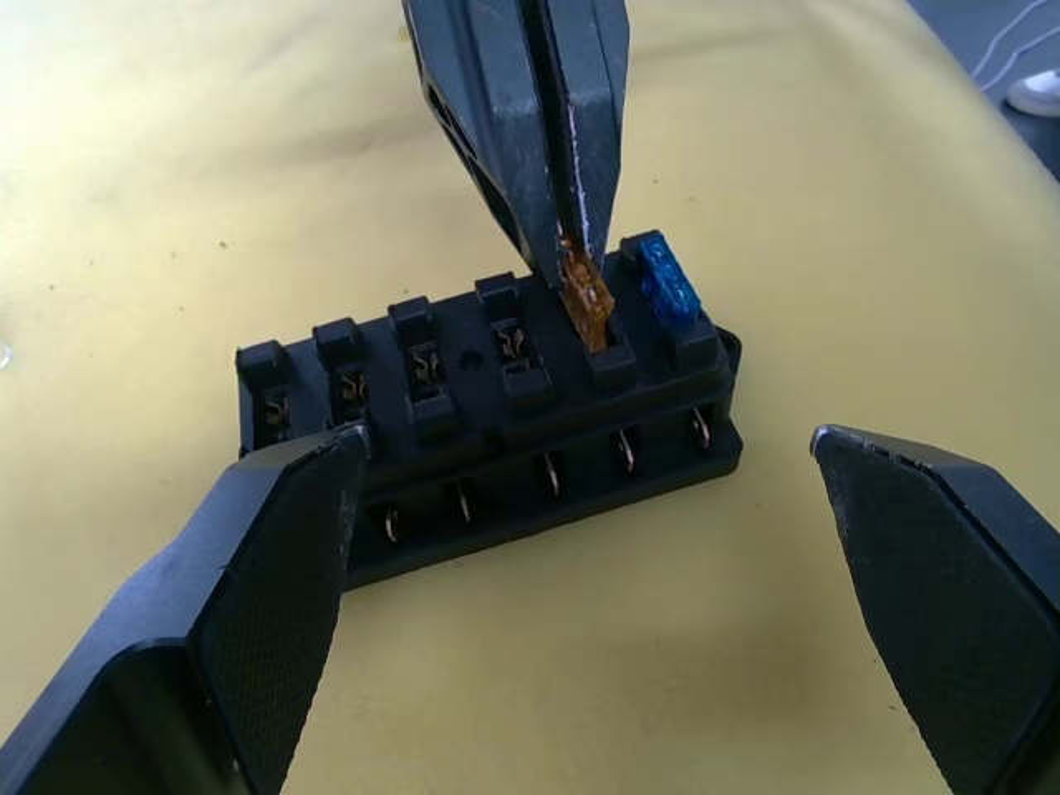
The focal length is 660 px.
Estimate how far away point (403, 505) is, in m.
0.12
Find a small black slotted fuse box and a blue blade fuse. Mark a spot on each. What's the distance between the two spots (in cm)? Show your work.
Small black slotted fuse box: pixel (509, 431), depth ≈ 11.3 cm
Blue blade fuse: pixel (671, 297), depth ≈ 11.5 cm
Gap in the image plane ≈ 3.7 cm
Depth gap = 11.5 - 11.3 = 0.2 cm
Straight-line distance = √(gap in the image plane² + depth gap²) = √(3.7² + 0.2²) = 3.7 cm
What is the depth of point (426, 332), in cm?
12.5
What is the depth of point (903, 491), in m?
0.08
